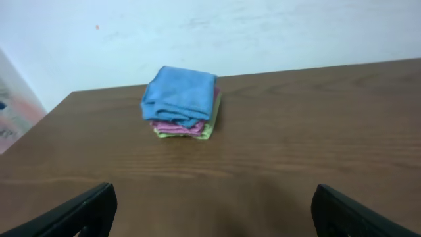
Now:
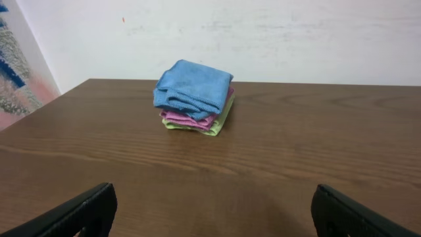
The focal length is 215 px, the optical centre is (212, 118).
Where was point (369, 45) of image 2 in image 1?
[345, 25]
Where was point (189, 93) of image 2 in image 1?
[176, 102]
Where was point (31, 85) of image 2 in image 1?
[13, 105]
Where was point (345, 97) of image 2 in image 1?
[327, 80]
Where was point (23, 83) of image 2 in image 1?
[4, 105]
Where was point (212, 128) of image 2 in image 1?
[203, 132]
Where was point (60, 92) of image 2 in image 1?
[46, 109]
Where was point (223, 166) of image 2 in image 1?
[219, 170]
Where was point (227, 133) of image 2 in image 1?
[219, 135]
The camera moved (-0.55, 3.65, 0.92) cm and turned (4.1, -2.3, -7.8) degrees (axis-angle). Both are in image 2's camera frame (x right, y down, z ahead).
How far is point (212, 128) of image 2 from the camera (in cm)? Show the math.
In image 1: (203, 132)
Lens distortion: small
Without the rotation = (203, 132) rotated by (-4.1, 2.3, 7.8) degrees = (209, 147)
Disparity in y = 147 - 128 = 19 px
Pixels from centre = 147 - 118 = 29 px
Depth = (focal length * move down - pixels from centre * move ahead) / disparity = (215 * 3.65 - 29 * 0.92) / 19 = (784.75 - 26.68) / 19 = 758.07 / 19 = 39.9 cm
